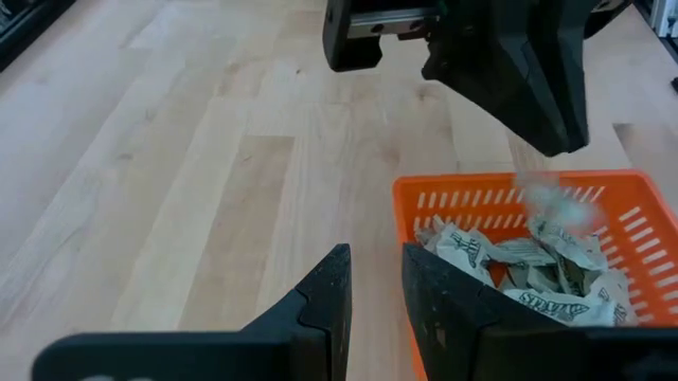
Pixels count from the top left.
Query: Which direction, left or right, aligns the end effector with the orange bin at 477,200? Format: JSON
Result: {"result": "right"}
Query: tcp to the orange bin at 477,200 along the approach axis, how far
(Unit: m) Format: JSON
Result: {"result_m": 0.108}
